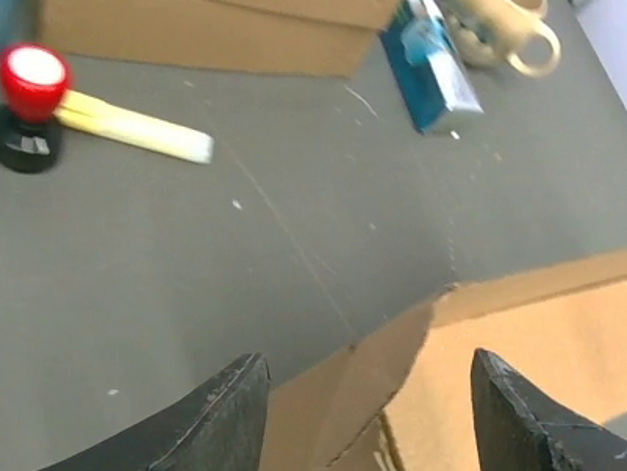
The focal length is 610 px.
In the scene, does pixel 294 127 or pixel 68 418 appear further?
pixel 294 127

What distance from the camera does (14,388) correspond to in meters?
0.33

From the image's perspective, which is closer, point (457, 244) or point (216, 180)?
point (216, 180)

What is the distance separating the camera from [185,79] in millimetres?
486

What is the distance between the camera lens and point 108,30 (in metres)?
0.44

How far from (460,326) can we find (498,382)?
128mm

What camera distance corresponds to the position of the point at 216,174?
1.495 ft

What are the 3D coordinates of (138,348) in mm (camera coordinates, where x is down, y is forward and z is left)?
(68, 370, 104)

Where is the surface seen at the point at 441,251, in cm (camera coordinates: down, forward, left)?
(1.4, 51.7, -11.0)

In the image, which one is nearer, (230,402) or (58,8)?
(230,402)

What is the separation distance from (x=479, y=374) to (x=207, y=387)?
59 mm

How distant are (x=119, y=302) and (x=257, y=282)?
0.303 ft

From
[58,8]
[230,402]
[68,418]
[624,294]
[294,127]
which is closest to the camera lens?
[230,402]

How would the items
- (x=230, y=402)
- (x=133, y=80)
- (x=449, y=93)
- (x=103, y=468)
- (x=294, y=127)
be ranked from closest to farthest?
(x=103, y=468), (x=230, y=402), (x=133, y=80), (x=294, y=127), (x=449, y=93)

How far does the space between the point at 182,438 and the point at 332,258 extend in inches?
14.75

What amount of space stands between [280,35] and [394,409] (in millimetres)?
363

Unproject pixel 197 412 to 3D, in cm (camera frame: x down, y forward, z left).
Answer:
(3.0, 10.3, 1.9)

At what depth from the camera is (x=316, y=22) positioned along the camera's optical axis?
0.49 m

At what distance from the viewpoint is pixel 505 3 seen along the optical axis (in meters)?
0.59

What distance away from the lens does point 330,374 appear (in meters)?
0.23

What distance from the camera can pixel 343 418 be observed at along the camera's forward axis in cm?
22.1

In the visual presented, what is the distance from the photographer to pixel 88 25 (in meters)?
0.43

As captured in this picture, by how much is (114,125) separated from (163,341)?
0.15 m
